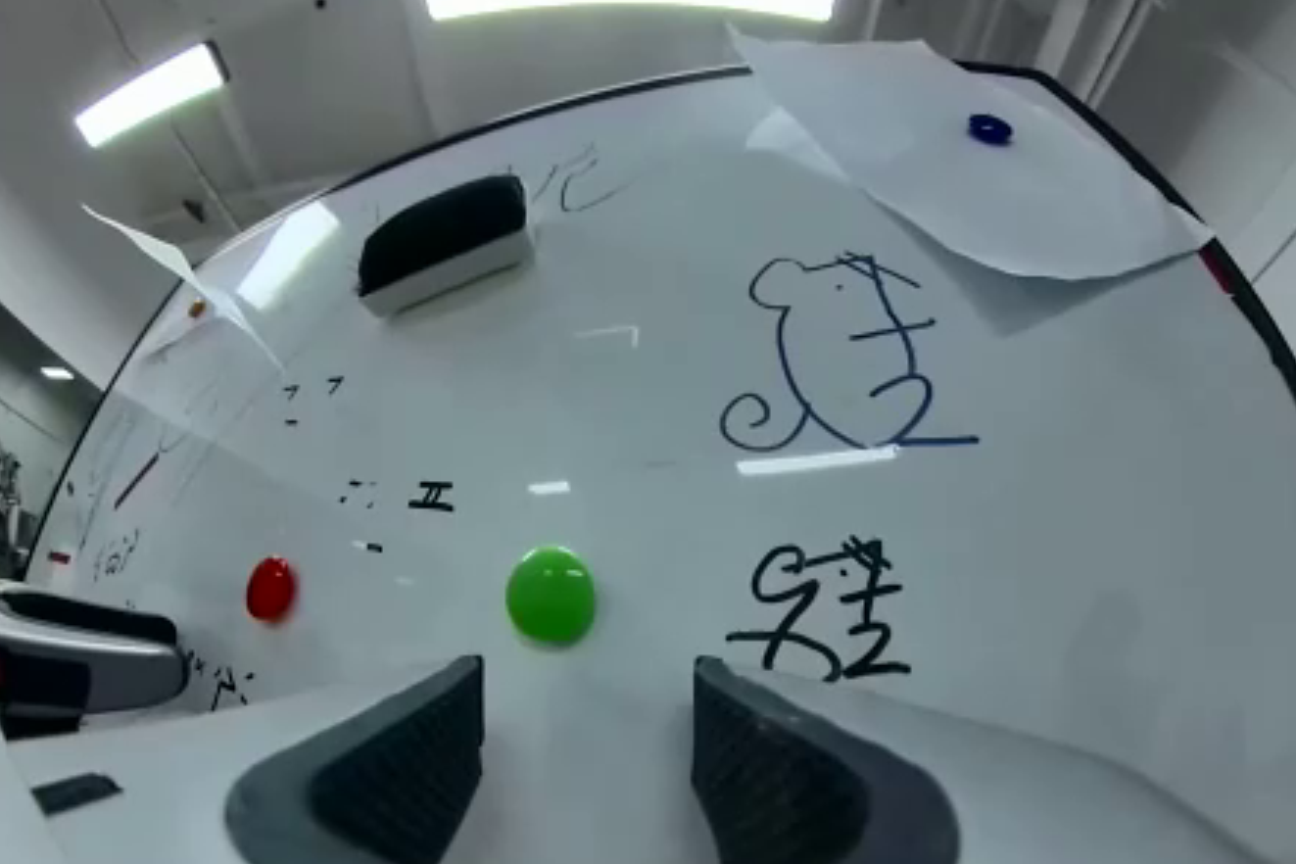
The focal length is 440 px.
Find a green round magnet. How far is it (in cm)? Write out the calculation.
Pixel: (551, 600)
Opposite edges: (551, 548), (551, 645)
Apparent size = 645 − 548 = 97 px
Physical size ≈ 3.1 cm
Distance = focal length × physical size ÷ apparent size = 440 × 3.1 ÷ 97 = 14.1 cm
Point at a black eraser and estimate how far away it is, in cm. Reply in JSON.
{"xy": [442, 236], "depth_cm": 22.8}
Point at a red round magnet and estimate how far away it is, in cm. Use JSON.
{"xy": [268, 586], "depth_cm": 17.0}
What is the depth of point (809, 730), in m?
0.062
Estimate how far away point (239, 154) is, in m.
2.172
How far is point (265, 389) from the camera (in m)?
0.270
